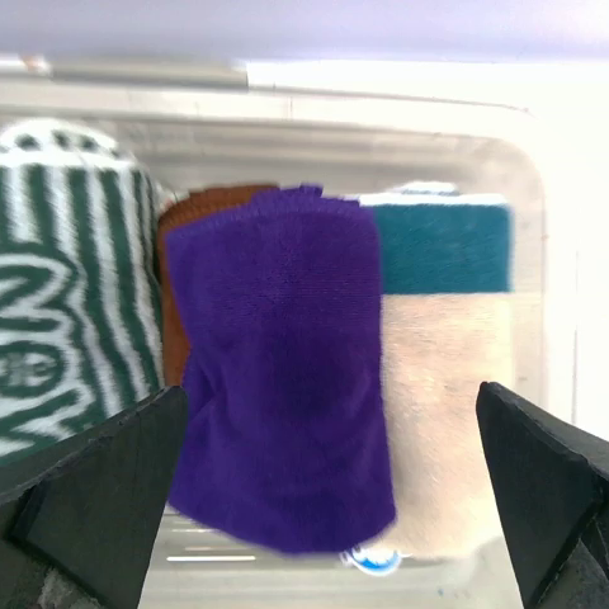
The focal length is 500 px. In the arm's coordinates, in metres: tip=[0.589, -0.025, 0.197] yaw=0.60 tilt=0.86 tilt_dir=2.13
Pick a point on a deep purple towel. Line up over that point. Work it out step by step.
Deep purple towel: pixel (283, 466)
Going straight down, the gripper lands at: (332, 368)
Offset right in the image ≈ -0.020 m
Offset up in the image ≈ -0.040 m
Image right, in the arm's axes = (cos(yaw), sin(yaw)) = (cos(0.60), sin(0.60)) = (0.825, 0.565)
Image up, in the arm's axes = (-sin(yaw), cos(yaw)) = (-0.565, 0.825)
Move = offset right × image right + offset up × image up = -0.020 × (0.825, 0.565) + (-0.040) × (-0.565, 0.825) = (0.006, -0.044) m
Goal = tip + move = (0.589, -0.025) + (0.006, -0.044) = (0.595, -0.069) m
Length of the move = √(0.006² + (-0.044)²) = 0.044 m
Lined up to begin with (within 0.02 m)? 0.044 ≥ 0.02, so no
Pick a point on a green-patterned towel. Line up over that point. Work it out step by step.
Green-patterned towel: pixel (55, 209)
Going straight down, the gripper lands at: (332, 368)
Offset right in the image ≈ -0.135 m
Offset up in the image ≈ 0.072 m
Image right, in the arm's axes = (cos(yaw), sin(yaw)) = (cos(0.60), sin(0.60)) = (0.825, 0.565)
Image up, in the arm's axes = (-sin(yaw), cos(yaw)) = (-0.565, 0.825)
Move = offset right × image right + offset up × image up = -0.135 × (0.825, 0.565) + 0.072 × (-0.565, 0.825) = (-0.152, -0.017) m
Goal = tip + move = (0.589, -0.025) + (-0.152, -0.017) = (0.437, -0.042) m
Length of the move = √((-0.152)² + (-0.017)²) = 0.153 m
Lined up to begin with (within 0.02 m)? 0.153 ≥ 0.02, so no
